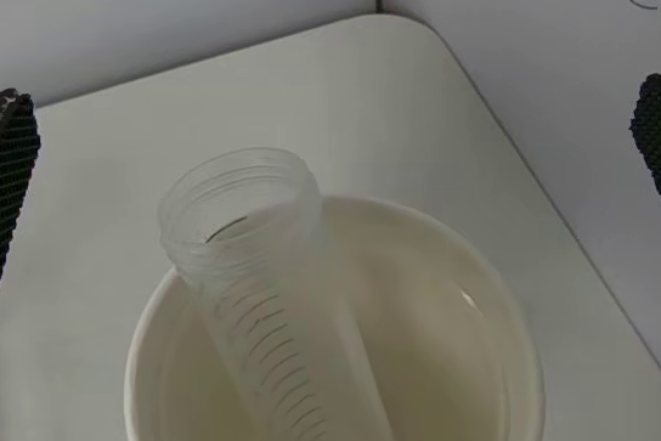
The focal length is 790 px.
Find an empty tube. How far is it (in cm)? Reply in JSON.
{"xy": [280, 312], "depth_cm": 16.8}
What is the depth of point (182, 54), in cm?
33.8
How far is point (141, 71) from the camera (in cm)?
33.7
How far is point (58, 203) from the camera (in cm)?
28.4
